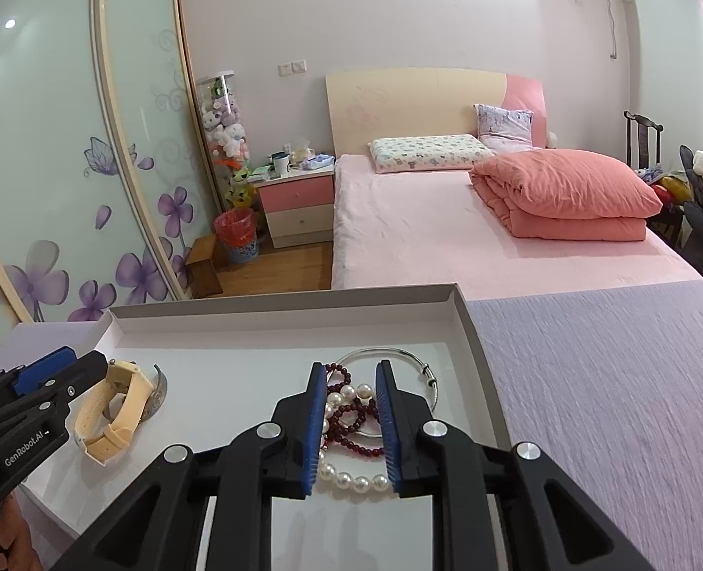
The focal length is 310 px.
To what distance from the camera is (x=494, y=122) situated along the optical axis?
5.130 feet

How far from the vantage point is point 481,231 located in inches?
37.51

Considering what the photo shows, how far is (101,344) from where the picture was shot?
0.725ft

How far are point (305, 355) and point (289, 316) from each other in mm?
33

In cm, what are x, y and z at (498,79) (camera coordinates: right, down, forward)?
(95.2, -135.1, 150.8)

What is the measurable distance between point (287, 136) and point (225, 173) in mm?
470

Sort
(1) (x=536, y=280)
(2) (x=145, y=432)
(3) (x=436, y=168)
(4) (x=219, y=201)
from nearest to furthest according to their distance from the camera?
(2) (x=145, y=432) → (1) (x=536, y=280) → (3) (x=436, y=168) → (4) (x=219, y=201)

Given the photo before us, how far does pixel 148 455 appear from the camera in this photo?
0.149 meters

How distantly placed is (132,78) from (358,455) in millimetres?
1748

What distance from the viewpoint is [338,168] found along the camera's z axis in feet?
5.359

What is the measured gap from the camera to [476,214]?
1050 millimetres

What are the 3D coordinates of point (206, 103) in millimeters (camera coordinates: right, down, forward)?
(-880, -1114, 1485)

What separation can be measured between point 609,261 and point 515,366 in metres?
0.933

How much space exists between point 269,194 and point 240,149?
380mm

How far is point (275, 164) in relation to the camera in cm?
168.6

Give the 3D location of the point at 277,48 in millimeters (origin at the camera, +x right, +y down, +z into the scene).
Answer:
(-460, -1482, 1460)

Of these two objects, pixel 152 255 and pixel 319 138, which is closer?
pixel 152 255

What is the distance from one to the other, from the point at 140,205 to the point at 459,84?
191.9 cm

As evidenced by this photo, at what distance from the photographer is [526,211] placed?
834mm

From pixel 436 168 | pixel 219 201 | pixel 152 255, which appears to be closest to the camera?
pixel 152 255

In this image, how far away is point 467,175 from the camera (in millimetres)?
1388

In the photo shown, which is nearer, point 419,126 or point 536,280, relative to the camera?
point 536,280

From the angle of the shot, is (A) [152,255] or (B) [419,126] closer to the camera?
(A) [152,255]
